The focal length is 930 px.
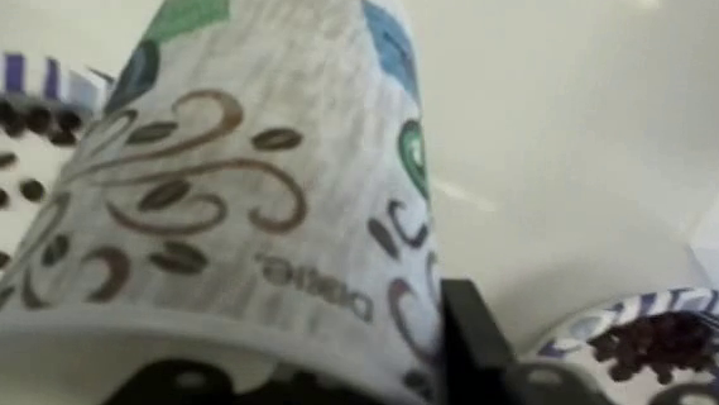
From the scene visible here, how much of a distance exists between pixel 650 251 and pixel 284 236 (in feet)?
1.107

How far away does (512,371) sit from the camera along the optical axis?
132 millimetres

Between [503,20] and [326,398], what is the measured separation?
250 mm

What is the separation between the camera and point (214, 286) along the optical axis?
0.120 m

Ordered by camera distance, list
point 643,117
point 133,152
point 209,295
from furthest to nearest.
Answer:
point 643,117 > point 133,152 > point 209,295

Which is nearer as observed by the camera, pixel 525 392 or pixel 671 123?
pixel 525 392

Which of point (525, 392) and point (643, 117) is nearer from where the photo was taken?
point (525, 392)

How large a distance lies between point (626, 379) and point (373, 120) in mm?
339

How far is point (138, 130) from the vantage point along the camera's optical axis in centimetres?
15.0

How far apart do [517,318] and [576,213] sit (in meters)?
0.060

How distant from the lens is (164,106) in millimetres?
154

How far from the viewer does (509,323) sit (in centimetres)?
44.1

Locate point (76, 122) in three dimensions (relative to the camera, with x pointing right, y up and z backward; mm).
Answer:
(-99, 28, -316)

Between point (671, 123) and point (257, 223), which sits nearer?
point (257, 223)

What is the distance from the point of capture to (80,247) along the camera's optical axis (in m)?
0.128

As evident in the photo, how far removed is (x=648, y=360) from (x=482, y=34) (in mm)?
200

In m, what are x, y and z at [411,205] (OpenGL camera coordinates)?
(0.008, -0.001, -0.158)

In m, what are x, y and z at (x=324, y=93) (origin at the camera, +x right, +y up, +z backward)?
(-0.006, 0.019, -0.162)

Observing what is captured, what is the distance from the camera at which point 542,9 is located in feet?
1.150

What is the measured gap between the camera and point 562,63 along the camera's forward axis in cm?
36.7

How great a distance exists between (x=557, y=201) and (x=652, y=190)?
1.69 inches

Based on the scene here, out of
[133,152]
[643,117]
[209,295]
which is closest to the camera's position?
[209,295]

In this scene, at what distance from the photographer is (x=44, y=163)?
0.325m
